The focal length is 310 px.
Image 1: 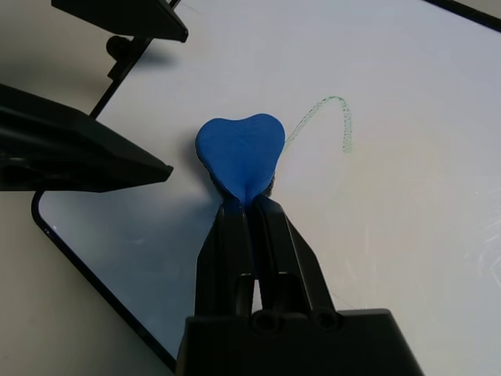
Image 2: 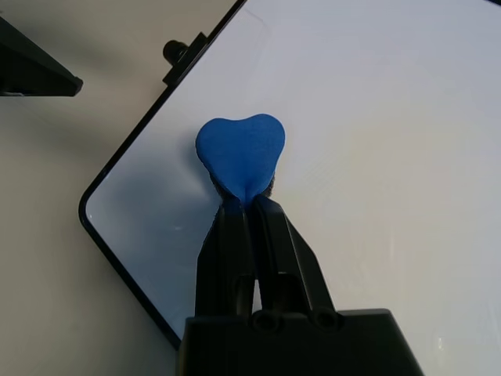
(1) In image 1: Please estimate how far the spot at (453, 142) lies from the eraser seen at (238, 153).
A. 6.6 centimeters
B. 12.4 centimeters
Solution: B
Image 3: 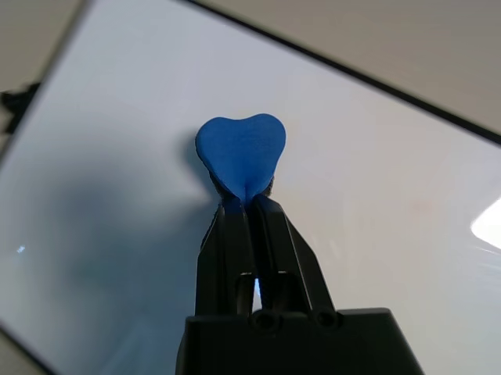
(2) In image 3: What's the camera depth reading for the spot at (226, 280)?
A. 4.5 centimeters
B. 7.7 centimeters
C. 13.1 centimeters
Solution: B
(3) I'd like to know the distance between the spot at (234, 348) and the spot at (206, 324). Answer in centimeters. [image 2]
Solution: 0.7 centimeters
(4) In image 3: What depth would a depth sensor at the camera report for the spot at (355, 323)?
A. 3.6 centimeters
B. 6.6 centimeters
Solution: B
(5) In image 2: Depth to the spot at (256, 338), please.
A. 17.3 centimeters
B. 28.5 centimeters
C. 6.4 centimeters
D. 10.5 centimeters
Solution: C
